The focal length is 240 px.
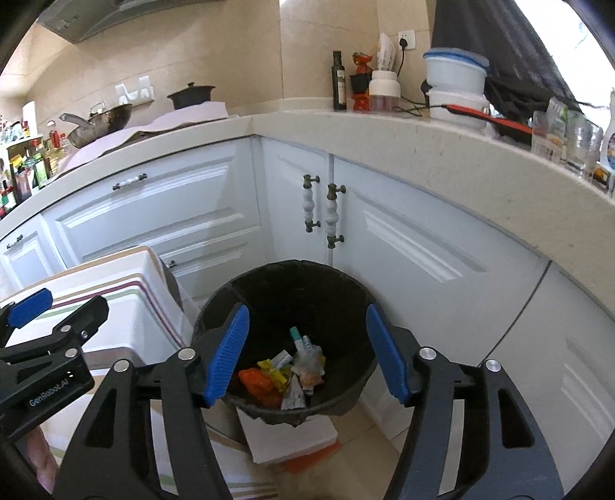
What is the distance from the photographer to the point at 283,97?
68.2 centimetres

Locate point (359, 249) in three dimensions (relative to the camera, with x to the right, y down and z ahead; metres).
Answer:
(0.083, 0.001, 0.381)

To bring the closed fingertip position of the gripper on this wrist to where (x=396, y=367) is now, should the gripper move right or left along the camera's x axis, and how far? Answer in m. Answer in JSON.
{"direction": "right", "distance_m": 0.030}

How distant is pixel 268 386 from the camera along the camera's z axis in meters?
0.348

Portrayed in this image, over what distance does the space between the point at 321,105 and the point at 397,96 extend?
0.271 metres

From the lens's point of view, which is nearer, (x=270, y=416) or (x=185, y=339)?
(x=270, y=416)

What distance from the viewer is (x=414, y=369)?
6.9 cm

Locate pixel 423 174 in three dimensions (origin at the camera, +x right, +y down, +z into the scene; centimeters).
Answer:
(10.4, -6.7, 19.0)

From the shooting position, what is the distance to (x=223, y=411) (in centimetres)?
41.2

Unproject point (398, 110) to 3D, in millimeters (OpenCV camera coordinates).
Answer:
(267, -411, 589)

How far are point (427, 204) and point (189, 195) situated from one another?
2.163ft

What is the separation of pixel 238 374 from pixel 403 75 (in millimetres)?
1036

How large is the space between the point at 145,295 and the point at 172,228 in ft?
1.500

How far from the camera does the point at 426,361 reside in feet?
0.223

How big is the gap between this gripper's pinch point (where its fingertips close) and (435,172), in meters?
0.156

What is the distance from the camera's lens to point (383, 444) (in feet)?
1.630

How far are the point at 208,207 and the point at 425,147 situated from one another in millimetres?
676

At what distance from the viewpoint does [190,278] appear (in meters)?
0.786

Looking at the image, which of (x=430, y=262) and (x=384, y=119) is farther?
(x=430, y=262)

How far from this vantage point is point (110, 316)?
221 mm

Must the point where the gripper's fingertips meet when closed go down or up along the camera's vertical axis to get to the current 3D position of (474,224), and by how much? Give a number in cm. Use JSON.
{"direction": "up", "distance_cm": 5.8}

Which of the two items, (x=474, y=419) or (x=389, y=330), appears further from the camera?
(x=389, y=330)

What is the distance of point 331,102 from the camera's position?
0.745 metres

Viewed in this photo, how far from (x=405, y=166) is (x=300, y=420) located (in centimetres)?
32.0

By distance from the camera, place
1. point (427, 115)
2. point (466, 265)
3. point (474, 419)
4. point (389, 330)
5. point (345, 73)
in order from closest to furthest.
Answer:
point (474, 419) < point (389, 330) < point (466, 265) < point (427, 115) < point (345, 73)

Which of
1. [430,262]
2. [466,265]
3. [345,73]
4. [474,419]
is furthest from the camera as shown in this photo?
[345,73]

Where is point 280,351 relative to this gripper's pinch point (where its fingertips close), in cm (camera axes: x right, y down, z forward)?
(-5.8, 16.8, 30.7)
